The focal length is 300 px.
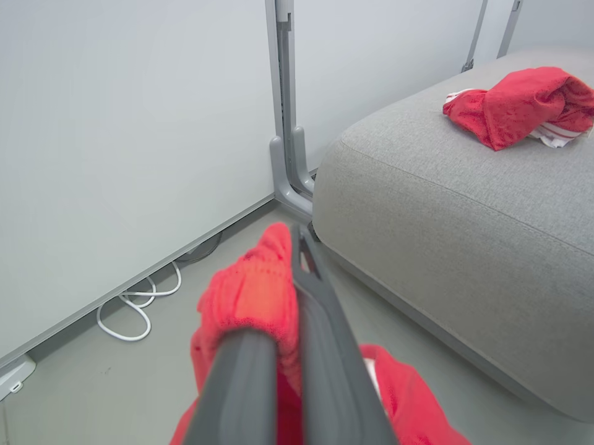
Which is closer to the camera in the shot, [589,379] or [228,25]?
[589,379]

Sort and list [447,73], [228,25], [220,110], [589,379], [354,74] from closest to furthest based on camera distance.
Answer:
[589,379] < [228,25] < [220,110] < [354,74] < [447,73]

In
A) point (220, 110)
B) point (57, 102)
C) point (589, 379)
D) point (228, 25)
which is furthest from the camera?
point (220, 110)

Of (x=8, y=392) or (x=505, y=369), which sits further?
(x=8, y=392)

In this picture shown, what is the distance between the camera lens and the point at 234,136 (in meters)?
0.671

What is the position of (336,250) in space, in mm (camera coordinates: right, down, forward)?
(82, 57, 613)

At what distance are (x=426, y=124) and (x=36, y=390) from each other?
2.831ft

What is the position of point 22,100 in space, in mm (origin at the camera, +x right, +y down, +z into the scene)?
(-375, -167, 389)

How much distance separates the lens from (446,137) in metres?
0.460

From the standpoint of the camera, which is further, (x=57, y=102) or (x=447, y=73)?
(x=447, y=73)

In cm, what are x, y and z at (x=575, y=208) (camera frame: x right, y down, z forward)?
(31.9, -1.6, 33.5)

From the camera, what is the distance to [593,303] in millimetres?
307

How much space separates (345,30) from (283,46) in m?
0.206

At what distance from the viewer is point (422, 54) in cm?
104.3

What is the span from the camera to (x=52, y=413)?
1.717 ft

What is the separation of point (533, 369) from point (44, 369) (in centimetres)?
84.0

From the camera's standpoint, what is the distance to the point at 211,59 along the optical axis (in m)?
0.551

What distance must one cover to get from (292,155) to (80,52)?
525mm

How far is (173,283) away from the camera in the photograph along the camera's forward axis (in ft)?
2.403

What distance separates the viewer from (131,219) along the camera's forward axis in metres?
0.587

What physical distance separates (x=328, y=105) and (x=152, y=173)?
0.513 metres

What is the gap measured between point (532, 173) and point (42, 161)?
690 millimetres

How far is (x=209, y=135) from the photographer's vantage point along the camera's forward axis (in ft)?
2.041
